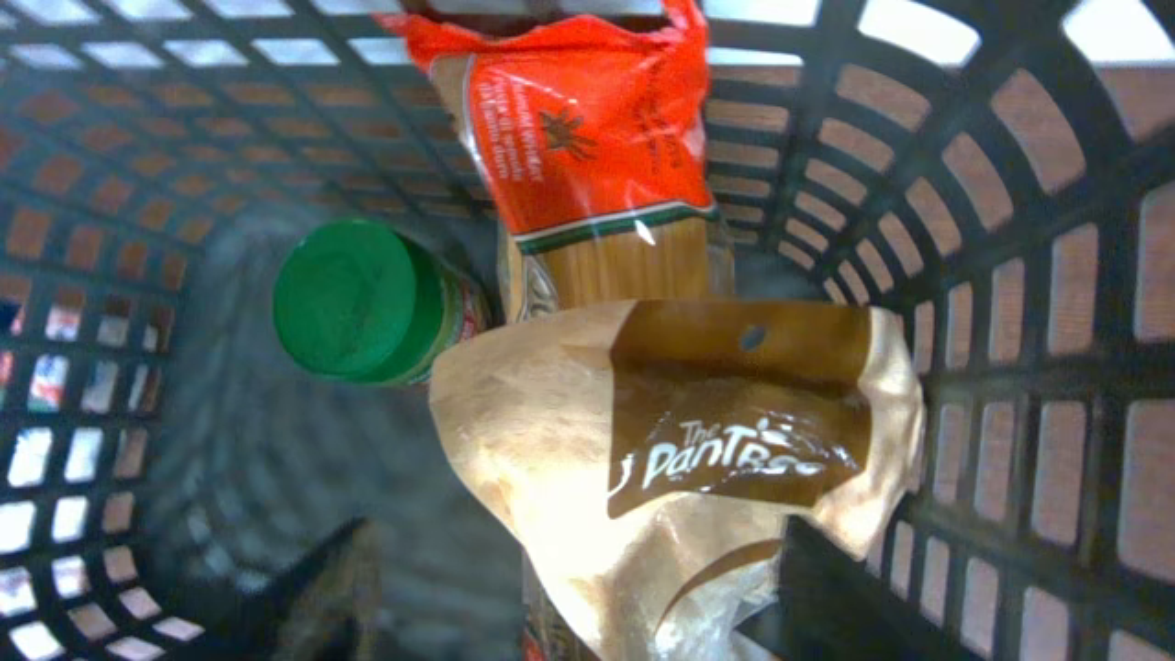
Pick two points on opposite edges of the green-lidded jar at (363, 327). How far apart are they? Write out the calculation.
Real size ≈ 6.0 cm
Edges: (332, 377), (416, 245)
Size in pixels = sqrt((416 - 332)^2 + (377 - 245)^2) = 156 px
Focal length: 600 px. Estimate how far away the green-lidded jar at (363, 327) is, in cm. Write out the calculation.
Depth = focal length * real size / size in pixels = 600 * 6.0 / 156 = 23.1 cm
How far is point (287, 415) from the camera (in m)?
0.332
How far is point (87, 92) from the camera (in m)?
0.235
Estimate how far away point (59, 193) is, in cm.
27.1
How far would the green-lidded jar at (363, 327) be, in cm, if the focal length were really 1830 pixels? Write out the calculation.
Depth = focal length * real size / size in pixels = 1830 * 6.0 / 156 = 70.4 cm
